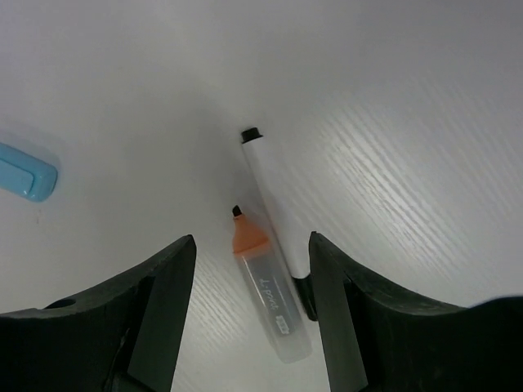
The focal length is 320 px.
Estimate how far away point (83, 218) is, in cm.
20.5
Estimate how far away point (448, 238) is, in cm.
19.7
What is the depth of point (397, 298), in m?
0.075
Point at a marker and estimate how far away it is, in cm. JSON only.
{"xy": [291, 233], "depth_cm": 19.9}
